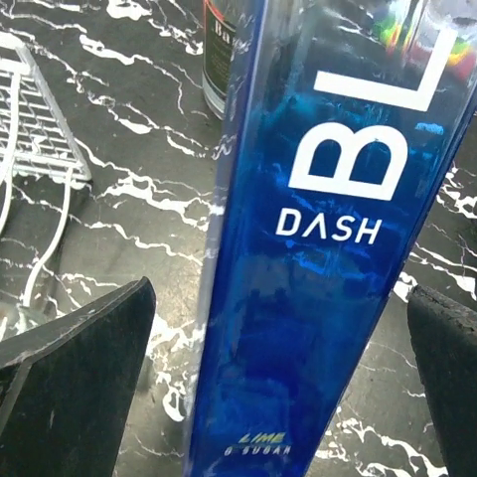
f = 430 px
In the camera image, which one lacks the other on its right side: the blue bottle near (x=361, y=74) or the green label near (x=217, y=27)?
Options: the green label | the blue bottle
the blue bottle
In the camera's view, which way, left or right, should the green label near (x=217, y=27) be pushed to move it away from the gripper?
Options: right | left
left
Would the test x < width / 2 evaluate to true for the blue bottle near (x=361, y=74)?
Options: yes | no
no
